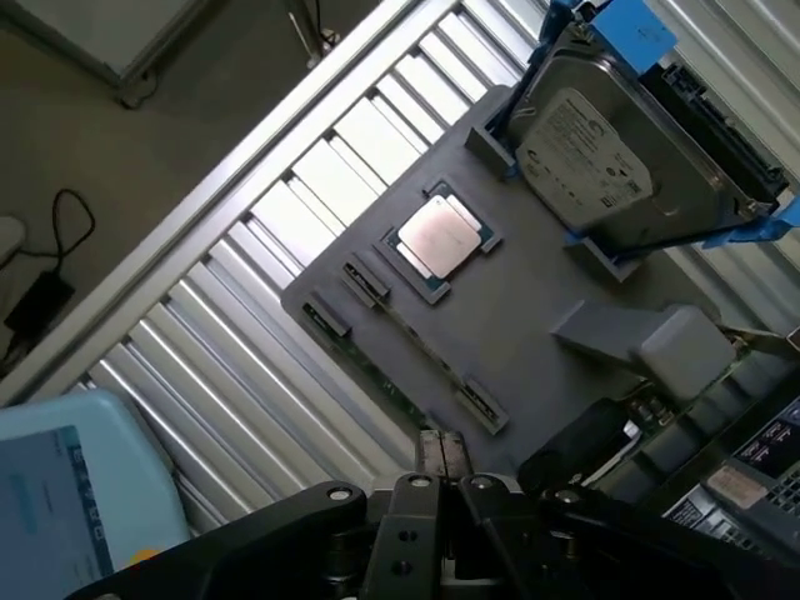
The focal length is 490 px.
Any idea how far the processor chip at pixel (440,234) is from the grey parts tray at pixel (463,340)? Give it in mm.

About 71 mm.

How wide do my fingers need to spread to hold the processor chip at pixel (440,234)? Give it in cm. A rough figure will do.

My estimate is 4 cm.

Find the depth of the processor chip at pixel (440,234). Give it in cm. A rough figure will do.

It's about 31 cm away.

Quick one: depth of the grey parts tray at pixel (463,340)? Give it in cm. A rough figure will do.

32 cm, roughly.

